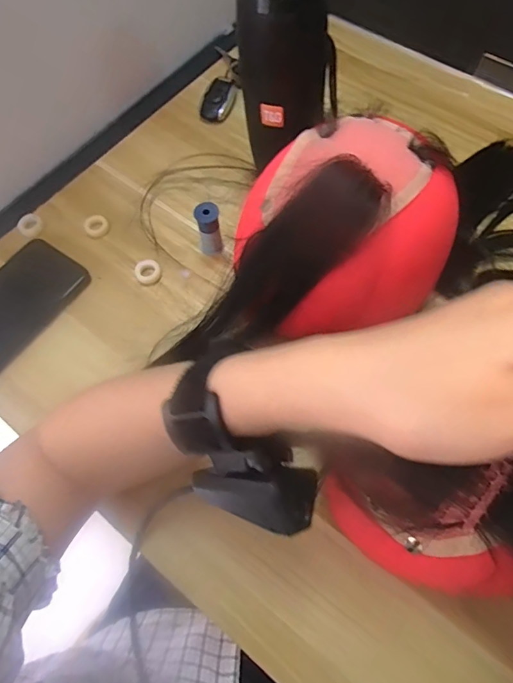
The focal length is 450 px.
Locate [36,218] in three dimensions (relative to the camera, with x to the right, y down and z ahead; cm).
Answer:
(-22.2, -12.4, 45.2)

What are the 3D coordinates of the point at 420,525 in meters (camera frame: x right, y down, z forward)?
(0.089, 0.100, 0.244)

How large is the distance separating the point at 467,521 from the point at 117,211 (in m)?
0.404

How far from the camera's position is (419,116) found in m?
0.460

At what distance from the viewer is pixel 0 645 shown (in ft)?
0.691

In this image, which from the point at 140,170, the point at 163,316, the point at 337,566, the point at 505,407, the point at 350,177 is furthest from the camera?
the point at 140,170

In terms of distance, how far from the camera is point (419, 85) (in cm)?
46.7

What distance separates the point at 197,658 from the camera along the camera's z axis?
436mm

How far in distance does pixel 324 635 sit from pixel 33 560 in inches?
8.10

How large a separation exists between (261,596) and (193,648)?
168mm

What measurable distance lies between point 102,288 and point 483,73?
478 mm

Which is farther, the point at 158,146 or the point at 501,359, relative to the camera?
the point at 158,146

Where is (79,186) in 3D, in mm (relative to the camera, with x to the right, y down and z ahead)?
(-186, -164, 473)

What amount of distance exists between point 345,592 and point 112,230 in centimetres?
37.9

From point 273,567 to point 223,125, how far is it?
0.448m

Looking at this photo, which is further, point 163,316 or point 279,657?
point 163,316

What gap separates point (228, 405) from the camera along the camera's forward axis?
204mm

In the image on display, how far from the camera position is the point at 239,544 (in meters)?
0.356

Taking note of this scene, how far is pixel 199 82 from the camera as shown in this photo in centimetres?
53.1

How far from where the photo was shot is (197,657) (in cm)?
43.8

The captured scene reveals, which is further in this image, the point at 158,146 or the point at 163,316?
the point at 158,146

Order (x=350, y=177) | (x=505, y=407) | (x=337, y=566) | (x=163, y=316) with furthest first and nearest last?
1. (x=163, y=316)
2. (x=337, y=566)
3. (x=350, y=177)
4. (x=505, y=407)

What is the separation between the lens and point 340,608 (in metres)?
0.323
